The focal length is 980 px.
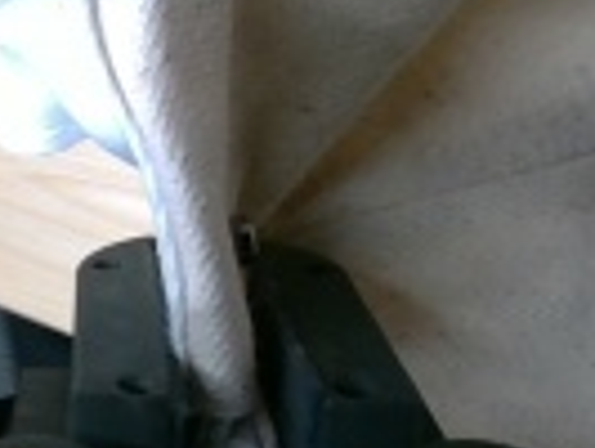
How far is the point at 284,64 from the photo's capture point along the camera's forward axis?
0.106 meters

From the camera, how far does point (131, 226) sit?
37.9cm

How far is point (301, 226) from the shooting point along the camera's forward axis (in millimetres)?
136

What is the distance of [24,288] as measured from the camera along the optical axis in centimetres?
42.7

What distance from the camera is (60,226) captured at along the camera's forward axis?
0.402 metres

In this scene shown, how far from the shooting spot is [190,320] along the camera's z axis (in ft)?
0.282
